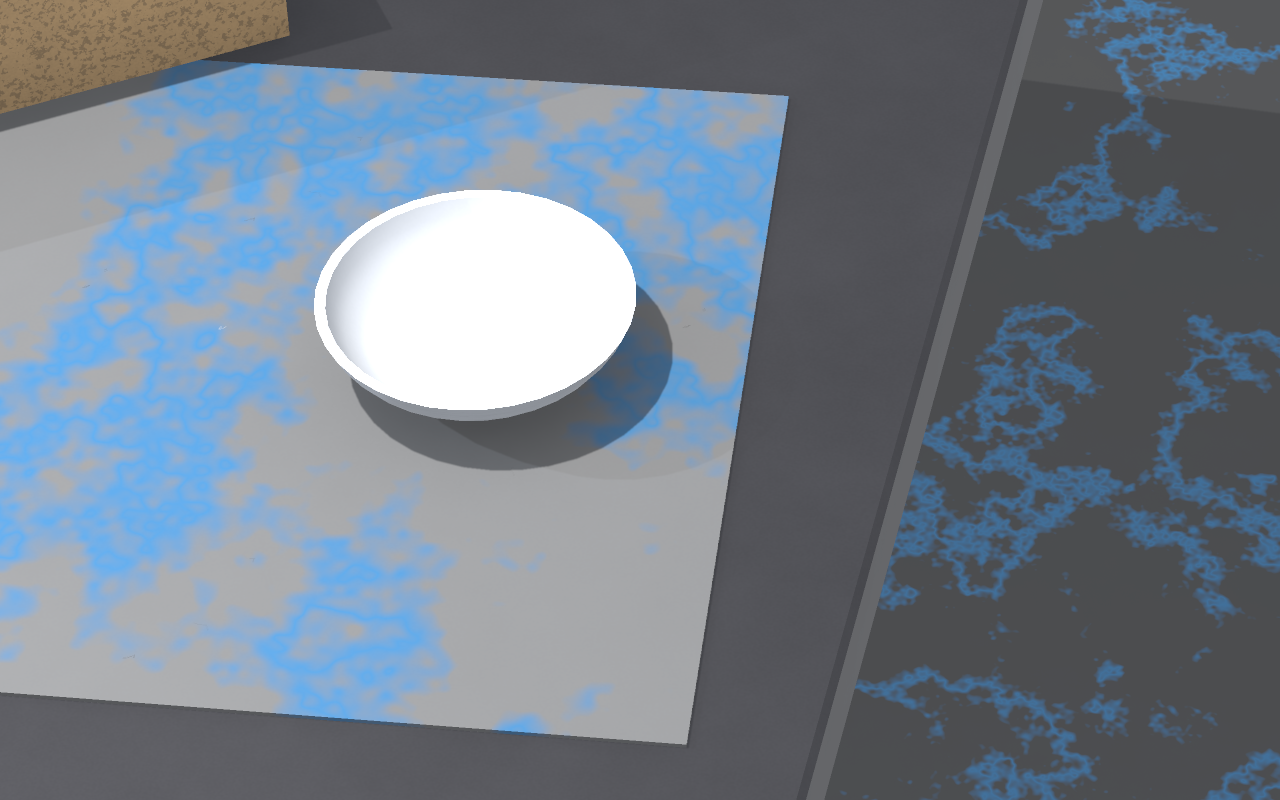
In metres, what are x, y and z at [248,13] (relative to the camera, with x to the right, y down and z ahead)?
(-0.112, -0.111, 1.342)

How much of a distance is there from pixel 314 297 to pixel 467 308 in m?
0.04

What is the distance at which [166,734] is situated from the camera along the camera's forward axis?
3.814ft

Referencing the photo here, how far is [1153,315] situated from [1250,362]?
0.06 meters

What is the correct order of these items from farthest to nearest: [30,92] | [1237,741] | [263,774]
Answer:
[1237,741] > [30,92] > [263,774]

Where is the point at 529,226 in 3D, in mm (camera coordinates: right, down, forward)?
(-30, -47, 1270)

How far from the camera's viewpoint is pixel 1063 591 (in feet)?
8.06

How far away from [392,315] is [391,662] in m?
0.12

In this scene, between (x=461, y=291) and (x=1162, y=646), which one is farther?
(x=1162, y=646)

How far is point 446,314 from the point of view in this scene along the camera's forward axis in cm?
126.1

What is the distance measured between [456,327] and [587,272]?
0.126 feet

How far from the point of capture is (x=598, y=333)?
1246 millimetres

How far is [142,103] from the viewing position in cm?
133.4

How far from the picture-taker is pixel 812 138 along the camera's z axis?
131.7 centimetres

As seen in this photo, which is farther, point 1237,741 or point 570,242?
point 1237,741

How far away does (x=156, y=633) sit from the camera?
1.19 m

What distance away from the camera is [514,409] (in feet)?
3.98
